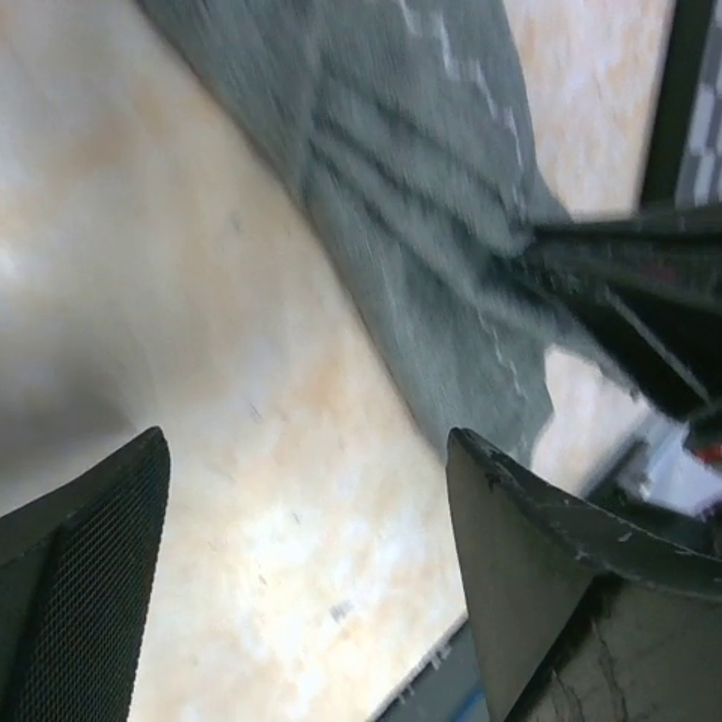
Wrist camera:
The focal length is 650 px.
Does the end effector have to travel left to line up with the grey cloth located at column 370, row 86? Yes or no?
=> no
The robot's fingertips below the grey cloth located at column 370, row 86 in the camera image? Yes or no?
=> yes
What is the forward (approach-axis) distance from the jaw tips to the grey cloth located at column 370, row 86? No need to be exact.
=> 8 cm
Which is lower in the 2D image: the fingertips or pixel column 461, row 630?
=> pixel column 461, row 630
